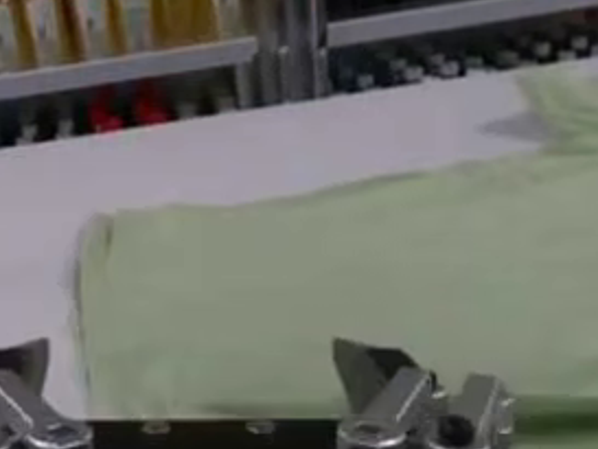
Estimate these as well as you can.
- How much farther off is point column 309, row 176 than the green shirt located at column 590, row 248?
- 8.6 cm
- Checking: how far is point column 104, row 68 from my camera right now?
- 110.2 cm
- Does point column 171, row 371 appear closer to the camera than point column 55, row 49 in this picture? (Y/N)
- Y
- Please report the distance between the lens and point column 303, row 110.
- 66.3 cm
- Tell me how far it is between point column 303, row 110 and the green shirt located at column 590, row 248.
- 28.3 cm
- How far away from the viewer does point column 301, row 44 sit?
- 107.9 cm
- Is distance camera to point column 128, row 75 smaller than 80 cm? (Y/N)
- N
